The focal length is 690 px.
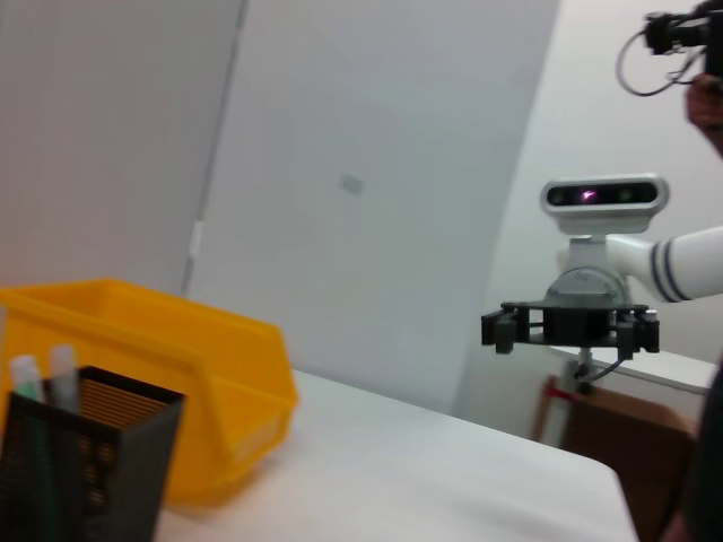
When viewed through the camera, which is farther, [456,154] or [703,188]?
[703,188]

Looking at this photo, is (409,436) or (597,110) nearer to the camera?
(409,436)

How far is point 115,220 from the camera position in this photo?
77.7 cm

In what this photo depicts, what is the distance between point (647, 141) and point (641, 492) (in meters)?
1.227

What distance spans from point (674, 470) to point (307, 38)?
6.841 ft

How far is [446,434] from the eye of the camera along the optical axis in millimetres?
799

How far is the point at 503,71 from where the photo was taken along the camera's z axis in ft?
2.754

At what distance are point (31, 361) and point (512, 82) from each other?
2.151 feet

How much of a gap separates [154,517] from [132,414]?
64 mm

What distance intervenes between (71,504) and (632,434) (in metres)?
2.302

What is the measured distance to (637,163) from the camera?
248.9 centimetres

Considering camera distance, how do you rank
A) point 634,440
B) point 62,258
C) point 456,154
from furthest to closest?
1. point 634,440
2. point 456,154
3. point 62,258

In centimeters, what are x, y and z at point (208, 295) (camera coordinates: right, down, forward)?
(-20.2, 3.0, 95.5)

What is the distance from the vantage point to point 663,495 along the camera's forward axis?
235.8 centimetres

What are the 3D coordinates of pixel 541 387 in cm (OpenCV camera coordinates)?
(71.9, 43.8, 265.2)

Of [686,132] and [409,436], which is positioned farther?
[686,132]

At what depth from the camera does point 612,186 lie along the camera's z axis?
569 mm

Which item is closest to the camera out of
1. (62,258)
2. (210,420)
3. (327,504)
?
(210,420)

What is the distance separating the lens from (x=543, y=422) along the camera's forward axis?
100.64 inches

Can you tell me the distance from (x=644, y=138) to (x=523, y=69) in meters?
1.857

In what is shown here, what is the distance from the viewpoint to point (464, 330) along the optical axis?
34.97 inches

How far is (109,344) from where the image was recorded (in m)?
0.511

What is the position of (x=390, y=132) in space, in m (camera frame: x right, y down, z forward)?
(0.046, -0.180, 0.876)
